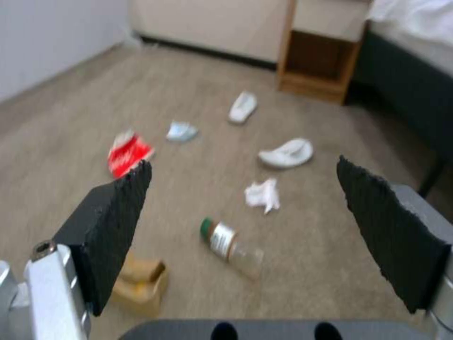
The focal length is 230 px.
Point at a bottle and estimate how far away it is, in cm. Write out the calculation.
Position in the image: (231, 245)
Edge pixels: (201, 225), (260, 269)
Size in the image = √((260 − 201)² + (269 − 225)²) = 74 px
Physical size ≈ 16.6 cm
Depth = focal length × physical size / size in the image = 230 × 16.6 / 74 = 51.6 cm
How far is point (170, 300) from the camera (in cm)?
48.7
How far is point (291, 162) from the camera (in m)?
0.859
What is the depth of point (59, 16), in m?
1.091
